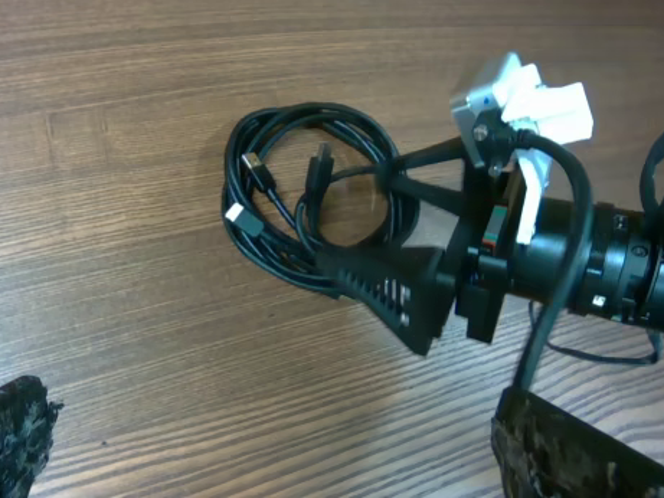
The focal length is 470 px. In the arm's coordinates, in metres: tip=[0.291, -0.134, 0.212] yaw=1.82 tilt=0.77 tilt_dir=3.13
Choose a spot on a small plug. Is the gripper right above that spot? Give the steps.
Small plug: pixel (320, 161)
Spot straight below the gripper: (192, 382)
Offset right in the picture ~ 0.085 m
Offset up in the picture ~ 0.160 m
Picture right, in the arm's axes = (cos(yaw), sin(yaw)) = (cos(1.82), sin(1.82)) = (-0.247, 0.969)
Picture up, in the arm's axes = (-sin(yaw), cos(yaw)) = (-0.969, -0.247)
Move = offset right * picture right + offset up * picture up = 0.085 * (-0.247, 0.969) + 0.160 * (-0.969, -0.247) = (-0.176, 0.043) m
Goal = tip + move = (0.291, -0.134) + (-0.176, 0.043) = (0.115, -0.091) m
Length of the move = sqrt((-0.176)**2 + 0.043**2) = 0.181 m
Lined up (within 0.02 m)? 0.181 >= 0.02, so no
